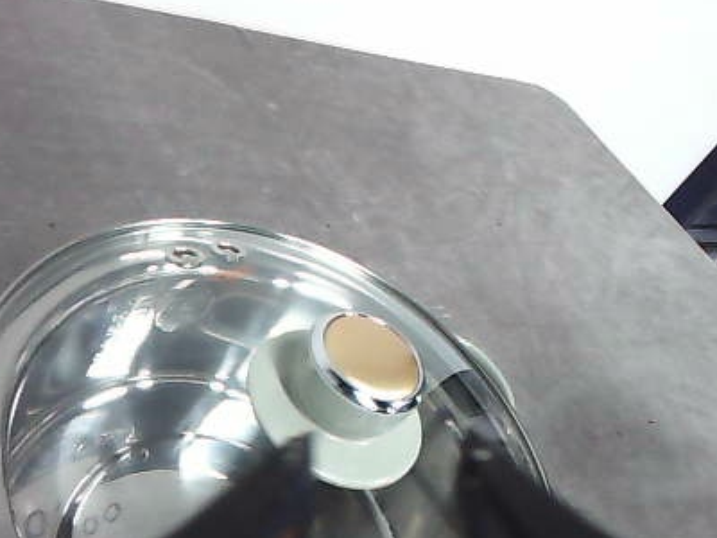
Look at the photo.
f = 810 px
Work out how far the point at x=647, y=242 is from the point at x=556, y=106.
A) 16.9cm
B) 27.7cm
C) 10.4cm
D) 6.4cm
B
Would you say the point at x=407, y=29 lies more than 220cm from where the camera is?
A) Yes
B) No
B
What depth would a depth sensor at the camera report for the point at x=180, y=36?
A) 76.9cm
B) 40.3cm
A
Between the point at x=556, y=106 and the point at x=647, y=242, what's closest to the camera?
A) the point at x=556, y=106
B) the point at x=647, y=242
B
